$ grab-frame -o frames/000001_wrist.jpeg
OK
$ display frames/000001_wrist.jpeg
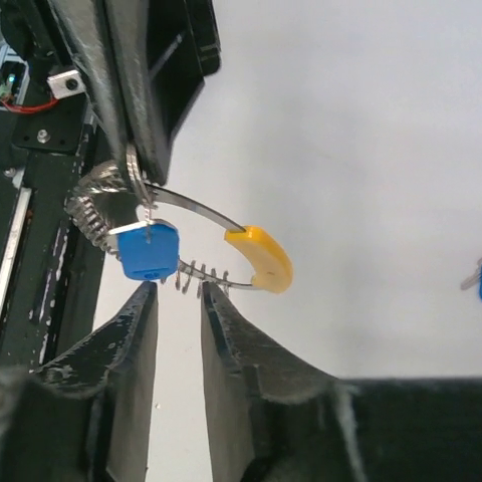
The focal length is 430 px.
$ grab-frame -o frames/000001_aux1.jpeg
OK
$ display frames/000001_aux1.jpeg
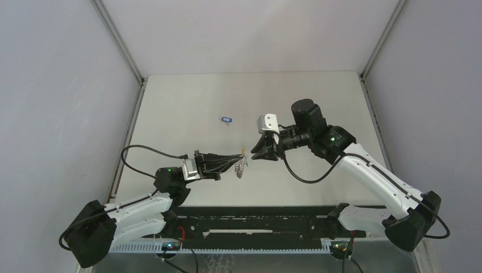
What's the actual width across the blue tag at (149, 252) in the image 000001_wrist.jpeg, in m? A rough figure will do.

0.02 m

